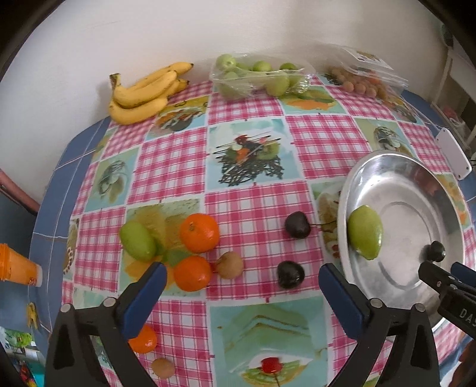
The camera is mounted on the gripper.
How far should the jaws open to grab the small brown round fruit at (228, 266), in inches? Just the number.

1.0

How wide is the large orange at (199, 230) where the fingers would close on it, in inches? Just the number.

1.5

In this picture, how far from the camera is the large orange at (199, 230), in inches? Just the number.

6.5

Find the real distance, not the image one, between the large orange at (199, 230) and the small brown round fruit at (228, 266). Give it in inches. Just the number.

1.7

